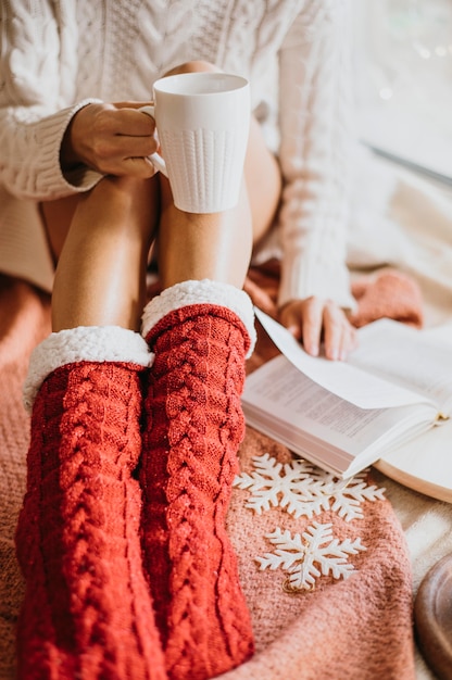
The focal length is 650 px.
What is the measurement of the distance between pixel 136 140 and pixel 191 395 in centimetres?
27

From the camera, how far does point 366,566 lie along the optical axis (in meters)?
0.64

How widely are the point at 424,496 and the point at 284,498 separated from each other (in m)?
0.16

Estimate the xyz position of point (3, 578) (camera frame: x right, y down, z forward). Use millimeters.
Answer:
(-219, 235, 645)

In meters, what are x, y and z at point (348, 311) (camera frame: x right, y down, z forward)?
(0.19, -0.04, 1.02)

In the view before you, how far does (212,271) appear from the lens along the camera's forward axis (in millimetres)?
701

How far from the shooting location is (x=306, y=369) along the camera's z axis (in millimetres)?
794

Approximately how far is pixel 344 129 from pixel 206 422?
2.00ft

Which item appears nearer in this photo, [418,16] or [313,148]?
[313,148]

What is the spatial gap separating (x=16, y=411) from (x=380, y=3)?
1.25 m

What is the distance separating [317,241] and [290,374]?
239 mm

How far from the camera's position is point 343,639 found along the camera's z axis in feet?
1.88

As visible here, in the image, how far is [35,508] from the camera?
0.56m

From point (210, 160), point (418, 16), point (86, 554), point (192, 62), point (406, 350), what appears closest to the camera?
point (86, 554)

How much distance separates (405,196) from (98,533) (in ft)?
3.54

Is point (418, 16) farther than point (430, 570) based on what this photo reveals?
Yes

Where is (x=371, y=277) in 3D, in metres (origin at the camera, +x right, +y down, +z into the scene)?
(0.27, -0.12, 1.21)

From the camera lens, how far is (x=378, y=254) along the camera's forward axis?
123 centimetres

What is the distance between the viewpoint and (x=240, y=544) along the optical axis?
2.23ft

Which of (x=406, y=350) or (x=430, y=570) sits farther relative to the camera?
(x=406, y=350)

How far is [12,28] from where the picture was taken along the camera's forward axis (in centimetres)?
81

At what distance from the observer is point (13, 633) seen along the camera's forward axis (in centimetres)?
58

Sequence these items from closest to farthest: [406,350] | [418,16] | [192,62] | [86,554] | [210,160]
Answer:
[86,554] < [210,160] < [192,62] < [406,350] < [418,16]
